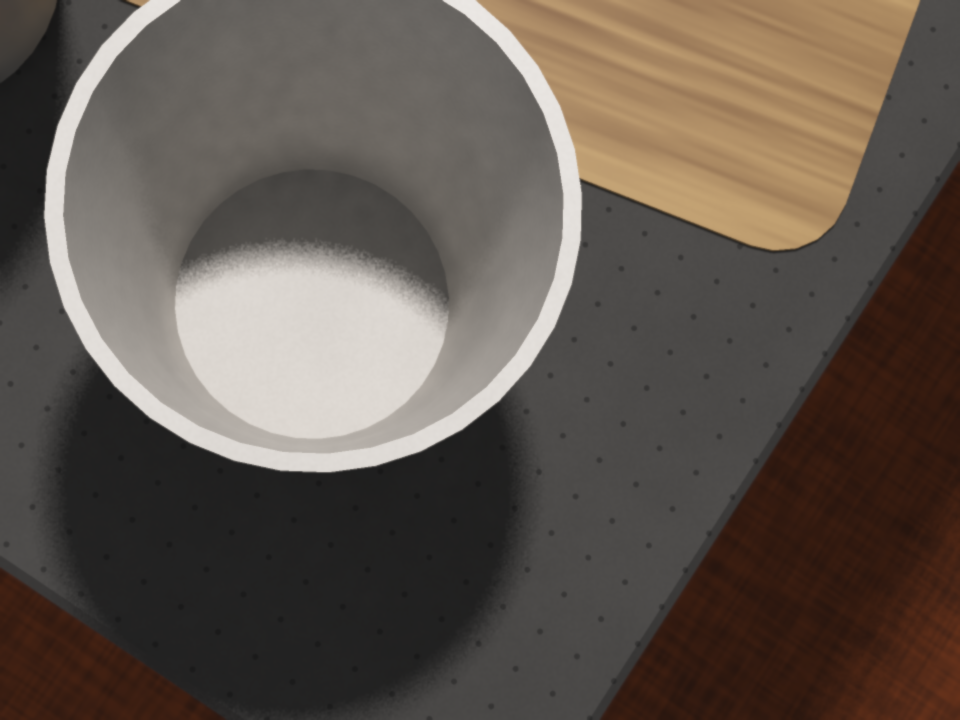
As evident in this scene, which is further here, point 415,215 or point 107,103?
point 415,215

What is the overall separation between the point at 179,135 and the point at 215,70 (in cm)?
1.9

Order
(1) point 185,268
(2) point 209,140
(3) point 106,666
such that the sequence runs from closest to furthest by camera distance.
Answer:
1. (2) point 209,140
2. (1) point 185,268
3. (3) point 106,666

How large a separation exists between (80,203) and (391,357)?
10.2 cm

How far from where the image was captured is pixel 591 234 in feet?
1.643

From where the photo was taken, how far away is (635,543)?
1.615 feet

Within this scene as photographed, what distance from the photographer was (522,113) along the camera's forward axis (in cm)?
41.0

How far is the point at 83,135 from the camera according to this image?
399 millimetres

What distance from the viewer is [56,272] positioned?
0.391m

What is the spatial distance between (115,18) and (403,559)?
0.127 m

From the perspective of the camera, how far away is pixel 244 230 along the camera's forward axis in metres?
0.491

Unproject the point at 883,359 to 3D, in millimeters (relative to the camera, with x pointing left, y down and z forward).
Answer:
(-235, 0, 1403)

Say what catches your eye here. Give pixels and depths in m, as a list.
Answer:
- cup (313, 222): 0.493 m

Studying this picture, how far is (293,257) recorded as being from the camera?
49.1 centimetres

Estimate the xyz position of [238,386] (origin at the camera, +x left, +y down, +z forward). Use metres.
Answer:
(0.049, 0.005, 0.487)

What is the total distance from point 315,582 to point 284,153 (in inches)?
3.40

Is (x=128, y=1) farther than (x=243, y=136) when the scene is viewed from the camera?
Yes

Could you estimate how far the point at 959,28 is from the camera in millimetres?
513
